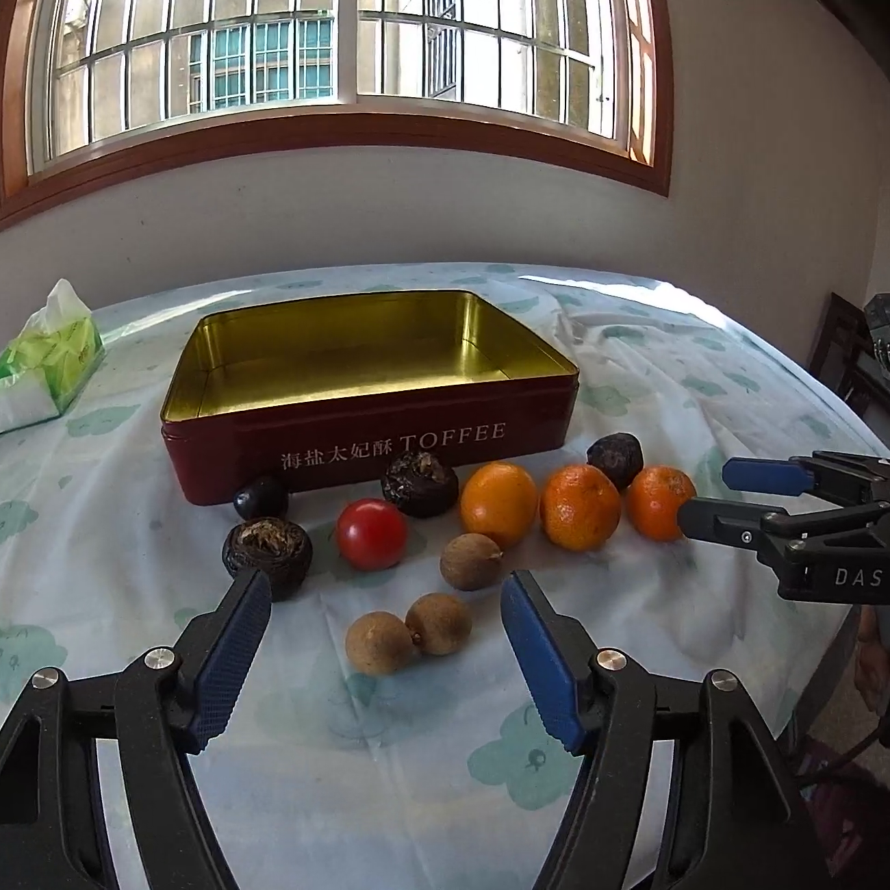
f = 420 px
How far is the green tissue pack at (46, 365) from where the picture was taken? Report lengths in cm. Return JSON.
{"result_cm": 26.5}
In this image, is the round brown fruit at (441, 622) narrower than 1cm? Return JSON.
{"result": false}
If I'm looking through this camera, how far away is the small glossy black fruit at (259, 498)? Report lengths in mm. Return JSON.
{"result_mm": 191}
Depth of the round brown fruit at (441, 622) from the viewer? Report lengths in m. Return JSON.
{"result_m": 0.139}
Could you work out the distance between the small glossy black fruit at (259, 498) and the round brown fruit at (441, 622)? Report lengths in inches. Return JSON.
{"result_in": 4.0}
